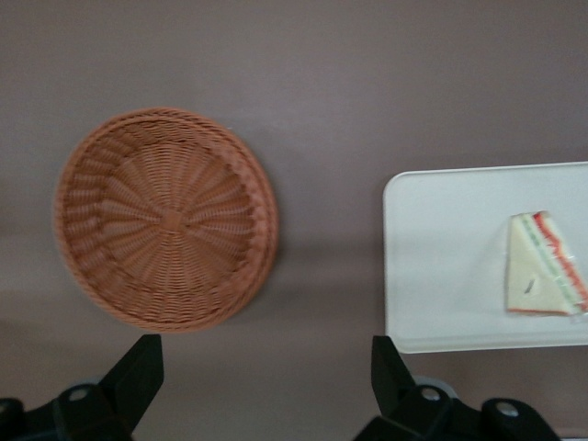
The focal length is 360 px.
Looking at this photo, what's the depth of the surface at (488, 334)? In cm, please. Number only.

52.5

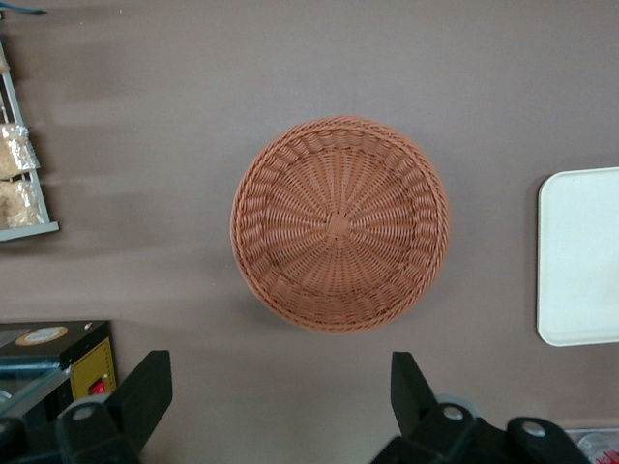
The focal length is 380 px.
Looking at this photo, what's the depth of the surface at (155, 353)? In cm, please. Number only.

14.3

